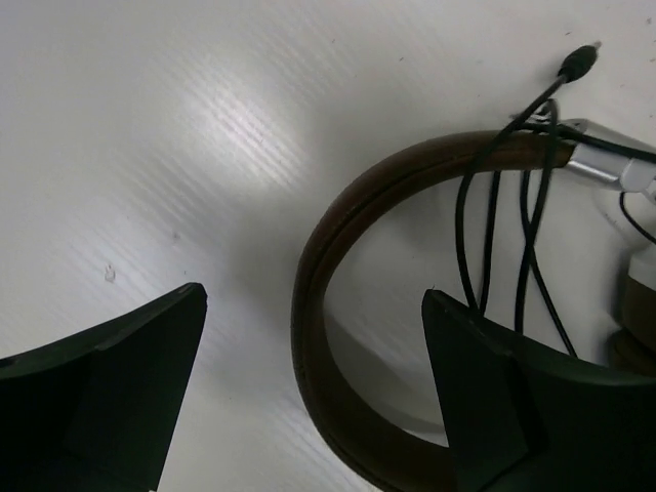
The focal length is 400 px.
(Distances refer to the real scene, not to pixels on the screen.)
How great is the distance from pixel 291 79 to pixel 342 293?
0.088 meters

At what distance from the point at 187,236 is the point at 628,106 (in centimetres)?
18.2

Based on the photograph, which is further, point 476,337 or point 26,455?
point 476,337

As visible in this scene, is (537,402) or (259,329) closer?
(537,402)

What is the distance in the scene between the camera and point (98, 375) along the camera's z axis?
0.272ft

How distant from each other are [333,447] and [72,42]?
0.183m

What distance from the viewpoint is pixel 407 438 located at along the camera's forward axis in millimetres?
174

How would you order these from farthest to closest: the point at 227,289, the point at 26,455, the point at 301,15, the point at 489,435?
the point at 227,289 > the point at 301,15 > the point at 489,435 > the point at 26,455

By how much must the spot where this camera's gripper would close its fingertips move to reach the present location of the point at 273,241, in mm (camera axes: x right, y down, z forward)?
(-16, -20, 17)

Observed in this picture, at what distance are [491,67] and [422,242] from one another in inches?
2.81

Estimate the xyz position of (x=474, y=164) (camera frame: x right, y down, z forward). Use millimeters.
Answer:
(47, -28, 131)

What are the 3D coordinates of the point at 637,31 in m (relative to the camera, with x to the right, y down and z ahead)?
(0.114, -0.081, 0.148)

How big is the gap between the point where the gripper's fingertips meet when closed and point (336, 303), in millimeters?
26

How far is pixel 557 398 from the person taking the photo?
62mm

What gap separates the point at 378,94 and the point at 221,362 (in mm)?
131

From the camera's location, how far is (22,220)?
0.163 meters

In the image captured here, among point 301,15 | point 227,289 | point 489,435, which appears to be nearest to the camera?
point 489,435

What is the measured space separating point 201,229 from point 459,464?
0.124m

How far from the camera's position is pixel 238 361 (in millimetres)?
179

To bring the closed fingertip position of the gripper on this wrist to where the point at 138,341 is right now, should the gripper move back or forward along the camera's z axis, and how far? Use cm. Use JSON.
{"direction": "back", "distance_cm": 4.9}

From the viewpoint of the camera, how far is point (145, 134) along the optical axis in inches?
6.12

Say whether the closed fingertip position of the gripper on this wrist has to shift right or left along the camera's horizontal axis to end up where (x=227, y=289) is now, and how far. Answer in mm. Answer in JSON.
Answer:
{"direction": "left", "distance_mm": 37}

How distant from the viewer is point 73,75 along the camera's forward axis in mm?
150

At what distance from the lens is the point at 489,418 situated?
0.288ft

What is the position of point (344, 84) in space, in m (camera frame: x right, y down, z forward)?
(0.006, -0.062, 0.152)

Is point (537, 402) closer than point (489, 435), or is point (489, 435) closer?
point (537, 402)

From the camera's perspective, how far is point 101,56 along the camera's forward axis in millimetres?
149
